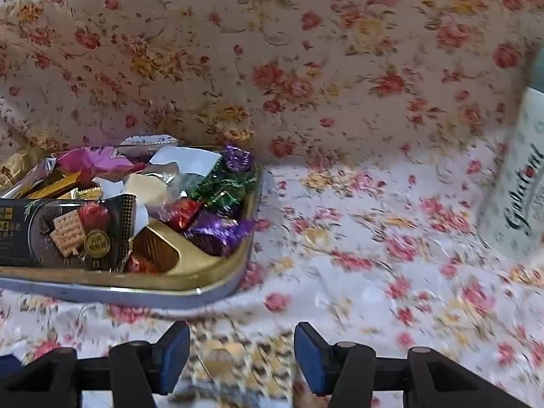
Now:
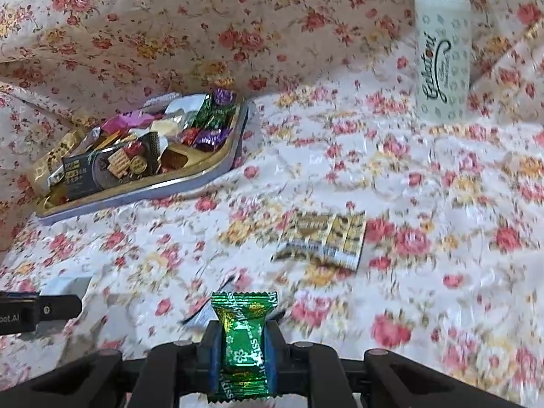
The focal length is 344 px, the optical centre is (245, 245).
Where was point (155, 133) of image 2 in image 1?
[131, 198]
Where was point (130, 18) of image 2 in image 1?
[136, 11]
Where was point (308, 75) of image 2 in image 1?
[352, 153]
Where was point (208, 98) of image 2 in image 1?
[219, 158]
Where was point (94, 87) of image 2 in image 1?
[64, 99]
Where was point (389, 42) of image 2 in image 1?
[466, 136]
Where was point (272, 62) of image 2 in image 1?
[311, 125]
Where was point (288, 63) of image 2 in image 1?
[332, 131]
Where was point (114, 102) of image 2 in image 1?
[85, 125]
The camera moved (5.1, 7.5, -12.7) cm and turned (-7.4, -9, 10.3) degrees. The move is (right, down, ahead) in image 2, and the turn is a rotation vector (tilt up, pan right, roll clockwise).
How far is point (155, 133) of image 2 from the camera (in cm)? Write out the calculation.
Same point in image 1: (131, 198)
Lens distortion: too large to triangulate
Estimated depth ≈ 36.6 cm
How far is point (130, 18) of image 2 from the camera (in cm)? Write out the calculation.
Same point in image 1: (136, 11)
Lens distortion: too large to triangulate
Estimated depth ≈ 34.5 cm
